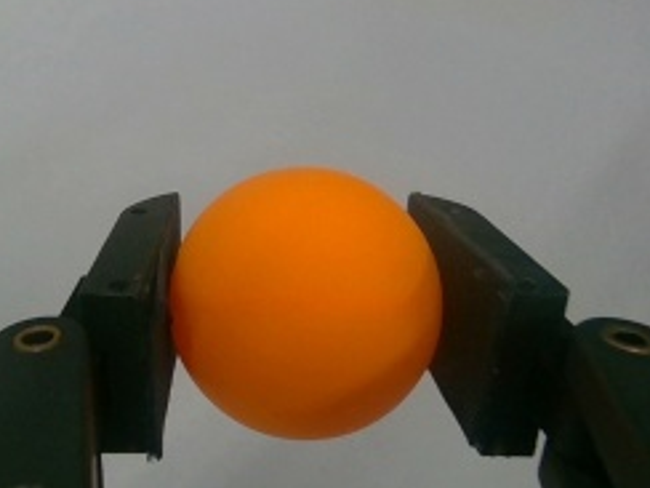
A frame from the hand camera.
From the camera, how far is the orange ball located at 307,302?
around 0.079 metres

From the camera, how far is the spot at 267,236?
around 0.081 metres

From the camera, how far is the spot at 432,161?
around 0.256 metres

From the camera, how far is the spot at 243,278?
around 0.080 metres

